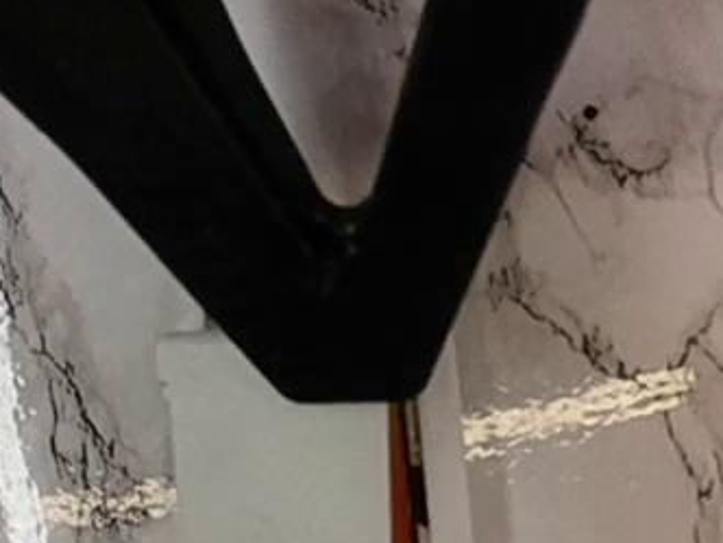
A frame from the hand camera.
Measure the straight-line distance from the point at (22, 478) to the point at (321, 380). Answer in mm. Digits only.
62

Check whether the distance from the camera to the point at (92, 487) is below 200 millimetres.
yes

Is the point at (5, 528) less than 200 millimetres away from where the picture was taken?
yes

